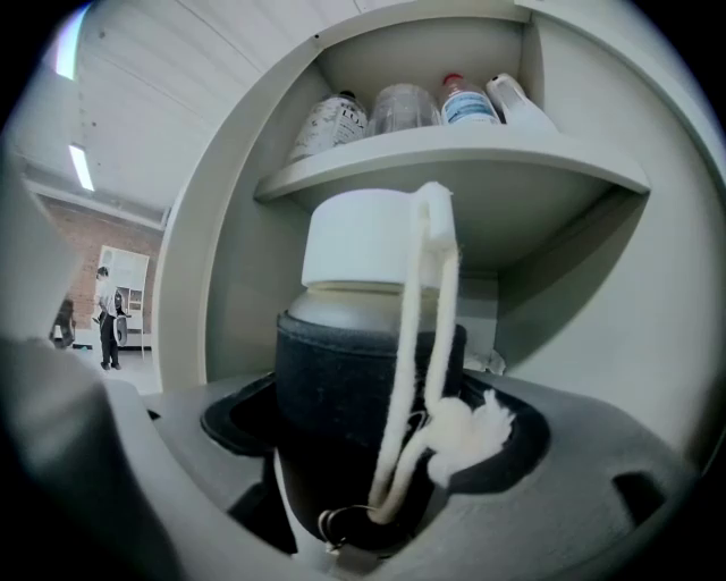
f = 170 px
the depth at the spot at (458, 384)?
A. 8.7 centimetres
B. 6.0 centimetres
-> A
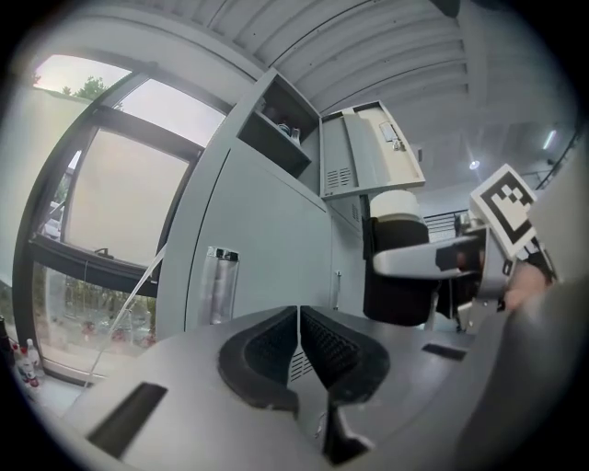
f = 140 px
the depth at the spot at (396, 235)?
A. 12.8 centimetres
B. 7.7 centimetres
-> A
